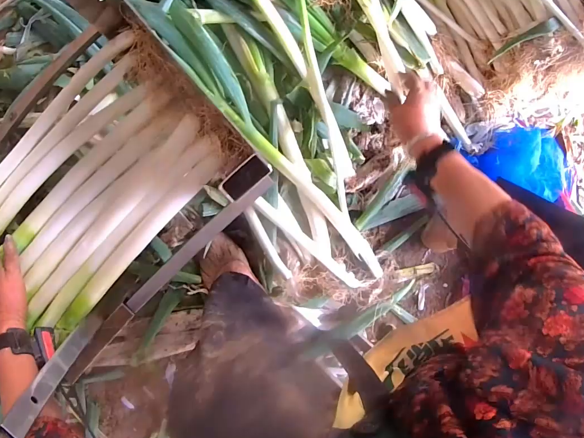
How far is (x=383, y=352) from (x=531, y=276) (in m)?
0.22

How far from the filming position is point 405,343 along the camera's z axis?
42.4 cm

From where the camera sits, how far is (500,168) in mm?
605

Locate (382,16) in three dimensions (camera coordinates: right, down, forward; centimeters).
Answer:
(15.0, -34.9, 50.4)

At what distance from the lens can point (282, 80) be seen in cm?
55.5

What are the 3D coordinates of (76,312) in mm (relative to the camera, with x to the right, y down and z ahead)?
(-290, 124, 385)

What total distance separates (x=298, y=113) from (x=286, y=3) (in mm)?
198

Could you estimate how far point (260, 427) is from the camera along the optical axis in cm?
19.4

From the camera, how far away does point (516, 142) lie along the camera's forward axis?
625 millimetres

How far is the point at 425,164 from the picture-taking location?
1.399 feet

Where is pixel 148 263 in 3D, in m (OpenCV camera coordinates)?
(-0.258, 0.080, 0.578)

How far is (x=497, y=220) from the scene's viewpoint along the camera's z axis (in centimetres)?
31.5

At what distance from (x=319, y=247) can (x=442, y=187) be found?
0.28 meters

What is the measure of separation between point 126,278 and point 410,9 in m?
0.71

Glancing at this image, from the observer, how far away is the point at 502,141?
2.088ft

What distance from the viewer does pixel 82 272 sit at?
0.38 metres
